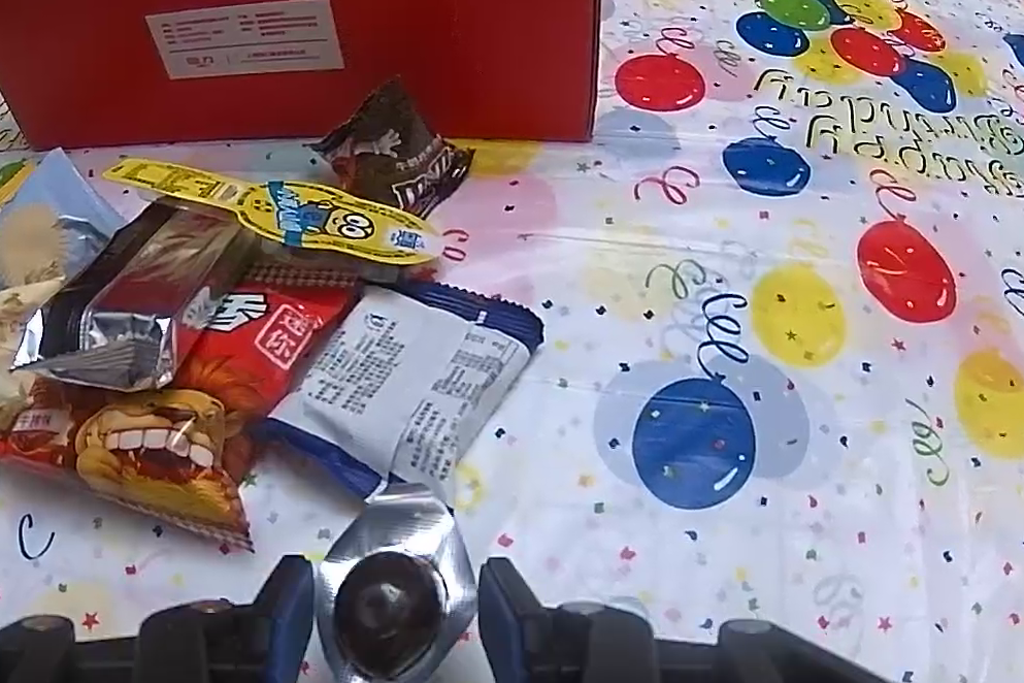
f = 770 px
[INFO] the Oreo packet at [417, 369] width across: 2.2 inches
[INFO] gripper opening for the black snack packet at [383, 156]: 1.8 inches
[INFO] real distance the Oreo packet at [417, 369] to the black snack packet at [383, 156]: 3.5 inches
